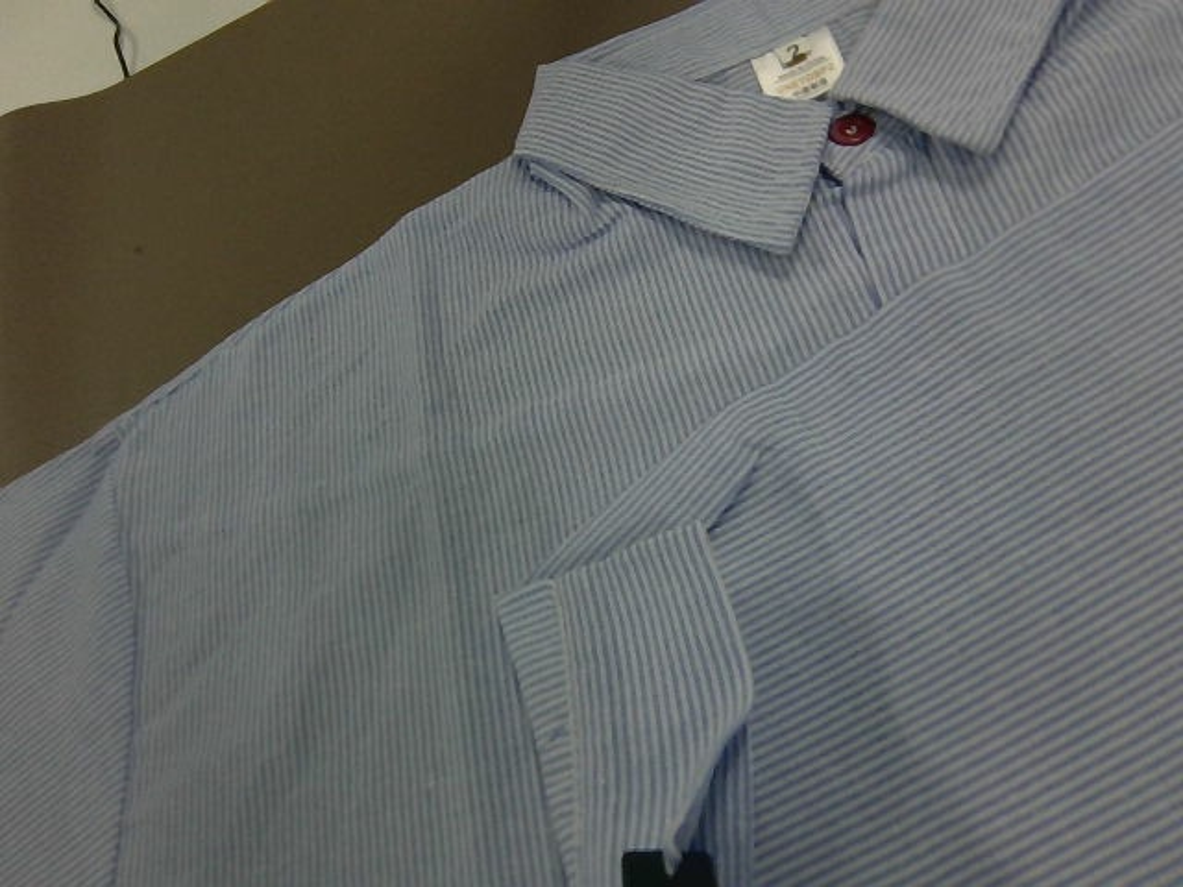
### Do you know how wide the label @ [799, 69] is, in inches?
1.0

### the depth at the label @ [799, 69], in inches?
10.7

